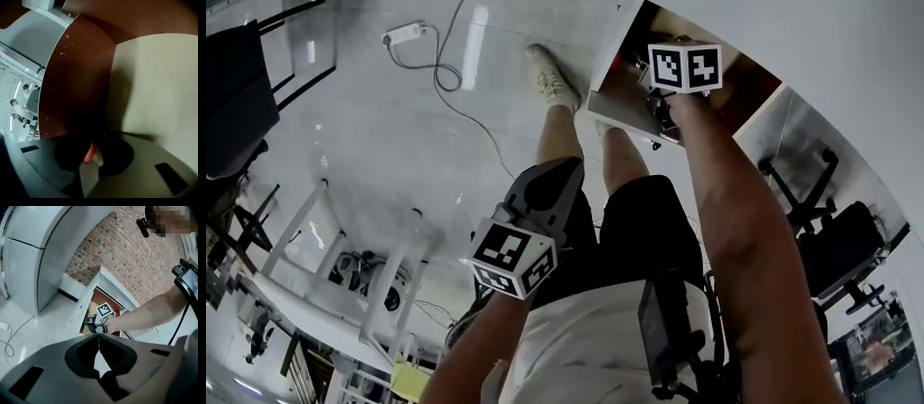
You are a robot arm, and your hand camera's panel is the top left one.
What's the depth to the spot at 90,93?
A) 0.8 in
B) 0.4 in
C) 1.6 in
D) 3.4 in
D)
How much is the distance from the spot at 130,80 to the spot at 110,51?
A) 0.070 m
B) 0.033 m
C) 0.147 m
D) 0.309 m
A)
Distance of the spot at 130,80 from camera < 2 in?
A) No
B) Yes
A)
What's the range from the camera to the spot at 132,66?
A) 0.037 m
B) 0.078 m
B)
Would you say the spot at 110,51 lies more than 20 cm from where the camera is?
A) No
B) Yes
A)
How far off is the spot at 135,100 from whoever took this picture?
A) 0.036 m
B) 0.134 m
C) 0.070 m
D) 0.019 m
C)
